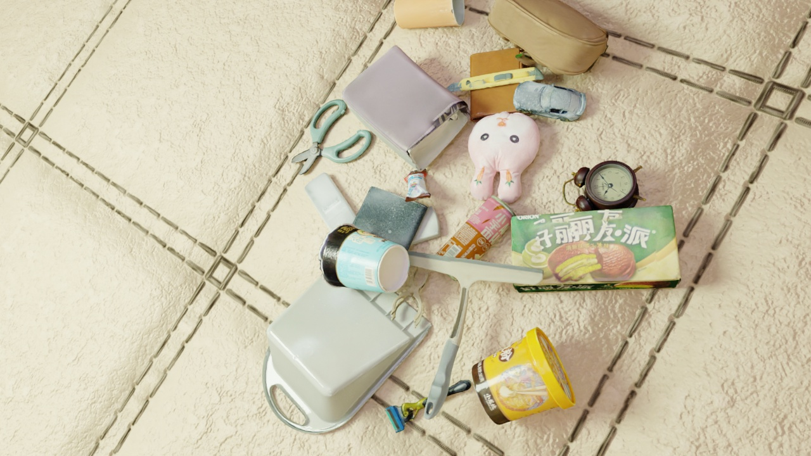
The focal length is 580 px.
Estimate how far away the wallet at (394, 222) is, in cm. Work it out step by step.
Edge pixels: (362, 203), (418, 229)
Physical size parallel to the image plane: about 10.7 cm
Apparent size = sqrt((418 - 362)^2 + (229 - 203)^2) = 62 px
Depth = focal length * physical size / apparent size = 580 * 10.7 / 62 = 100.1 cm
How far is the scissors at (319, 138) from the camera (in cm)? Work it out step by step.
Edge pixels: (291, 159), (345, 112)
Physical size parallel to the image plane: about 13.9 cm
Apparent size = sqrt((345 - 291)^2 + (159 - 112)^2) = 72 px
Depth = focal length * physical size / apparent size = 580 * 13.9 / 72 = 112.0 cm
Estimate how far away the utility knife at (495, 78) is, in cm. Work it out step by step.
Edge pixels: (447, 86), (541, 72)
Physical size parallel to the image plane: about 16.7 cm
Apparent size = sqrt((541 - 447)^2 + (86 - 72)^2) = 95 px
Depth = focal length * physical size / apparent size = 580 * 16.7 / 95 = 102.0 cm
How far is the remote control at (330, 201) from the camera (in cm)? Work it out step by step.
Edge pixels: (319, 175), (350, 224)
Physical size parallel to the image plane: about 10.9 cm
Apparent size = sqrt((350 - 319)^2 + (224 - 175)^2) = 58 px
Depth = focal length * physical size / apparent size = 580 * 10.9 / 58 = 109.0 cm
